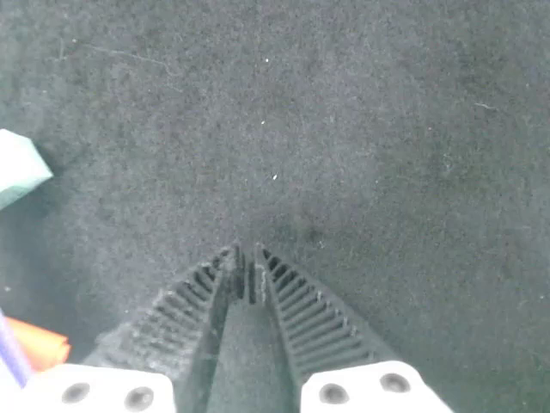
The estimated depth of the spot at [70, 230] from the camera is 14 centimeters.
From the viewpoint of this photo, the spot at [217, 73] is 15 centimeters away.
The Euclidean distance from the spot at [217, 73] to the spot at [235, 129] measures 2 centimeters.
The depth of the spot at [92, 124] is 15 centimeters.
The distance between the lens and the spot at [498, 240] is 15 centimeters.
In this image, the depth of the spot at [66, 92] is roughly 15 centimeters.
